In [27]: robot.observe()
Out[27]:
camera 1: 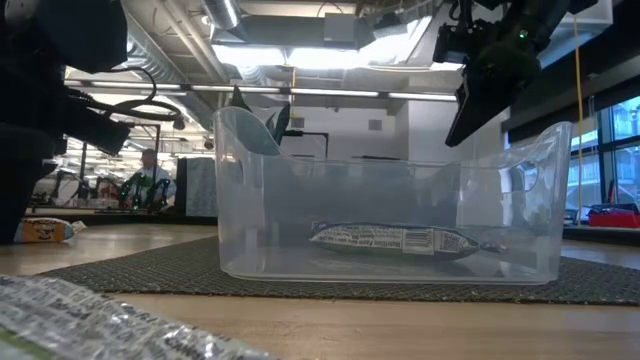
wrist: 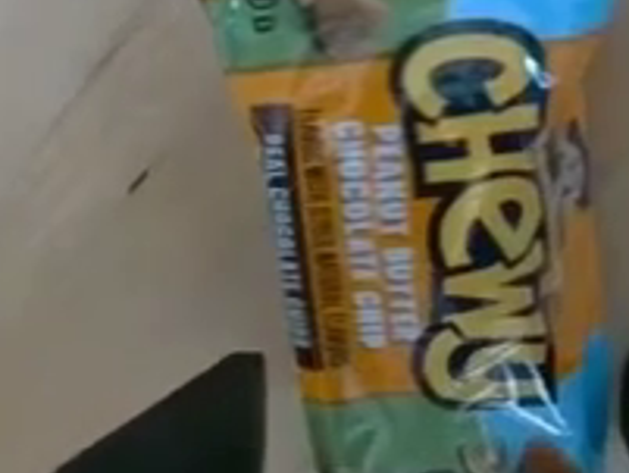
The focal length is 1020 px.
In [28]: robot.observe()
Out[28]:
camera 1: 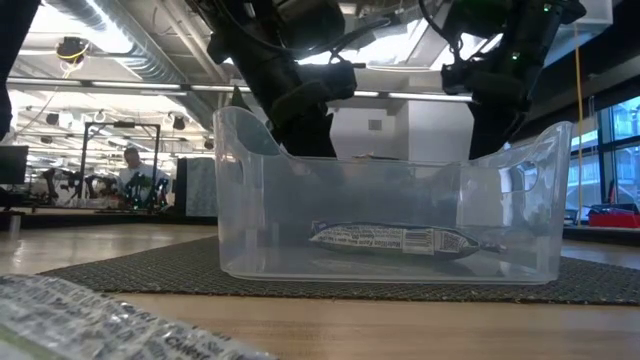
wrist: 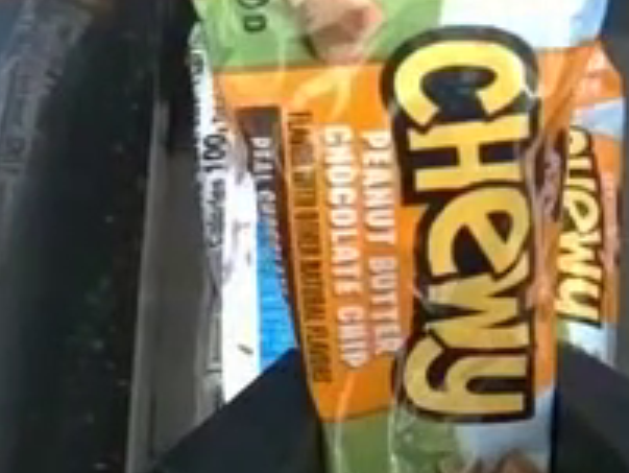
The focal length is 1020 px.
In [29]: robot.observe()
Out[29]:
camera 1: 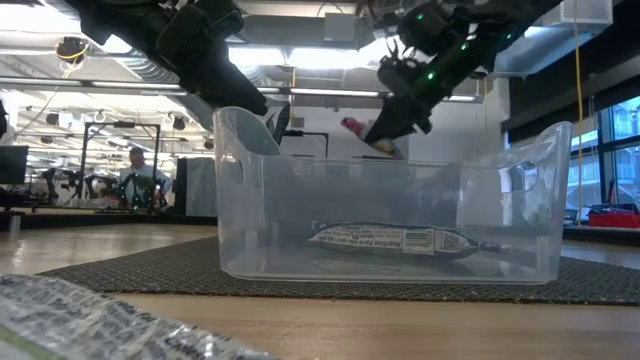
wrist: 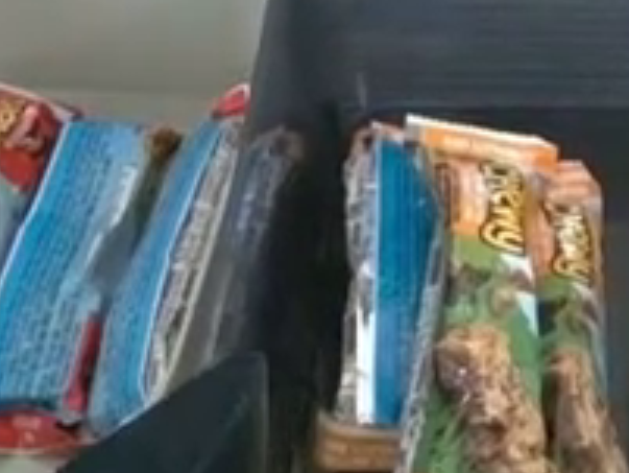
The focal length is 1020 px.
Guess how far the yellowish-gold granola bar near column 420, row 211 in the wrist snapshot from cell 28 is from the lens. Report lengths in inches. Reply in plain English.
Measured from the camera, the yellowish-gold granola bar near column 420, row 211 in the wrist snapshot from cell 28 is 3 inches away.
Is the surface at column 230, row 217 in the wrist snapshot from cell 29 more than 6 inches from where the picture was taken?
Yep.
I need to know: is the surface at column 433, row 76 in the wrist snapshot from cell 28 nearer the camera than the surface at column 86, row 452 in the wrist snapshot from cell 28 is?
Yep.
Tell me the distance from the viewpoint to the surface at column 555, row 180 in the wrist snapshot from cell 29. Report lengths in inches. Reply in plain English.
The surface at column 555, row 180 in the wrist snapshot from cell 29 is at a depth of 11 inches.
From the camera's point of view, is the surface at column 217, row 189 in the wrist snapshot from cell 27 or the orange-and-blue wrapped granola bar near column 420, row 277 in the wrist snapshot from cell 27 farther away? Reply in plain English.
Between the orange-and-blue wrapped granola bar near column 420, row 277 in the wrist snapshot from cell 27 and the surface at column 217, row 189 in the wrist snapshot from cell 27, the object deeper in the scene is the surface at column 217, row 189 in the wrist snapshot from cell 27.
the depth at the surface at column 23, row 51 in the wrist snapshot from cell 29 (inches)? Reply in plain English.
Seen from the camera, the surface at column 23, row 51 in the wrist snapshot from cell 29 lies at a depth of 14 inches.
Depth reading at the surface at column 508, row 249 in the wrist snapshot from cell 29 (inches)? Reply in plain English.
Looking through the camera, the surface at column 508, row 249 in the wrist snapshot from cell 29 is about 10 inches away.
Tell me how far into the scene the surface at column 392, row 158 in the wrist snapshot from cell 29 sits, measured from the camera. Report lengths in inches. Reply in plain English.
The distance between the lens and the surface at column 392, row 158 in the wrist snapshot from cell 29 is 12 inches.
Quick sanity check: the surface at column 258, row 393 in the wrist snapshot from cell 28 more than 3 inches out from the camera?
Yep.
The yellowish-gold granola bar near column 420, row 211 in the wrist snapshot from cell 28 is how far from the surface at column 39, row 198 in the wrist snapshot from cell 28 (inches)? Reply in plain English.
The straight-line distance between the surface at column 39, row 198 in the wrist snapshot from cell 28 and the yellowish-gold granola bar near column 420, row 211 in the wrist snapshot from cell 28 is 3 inches.
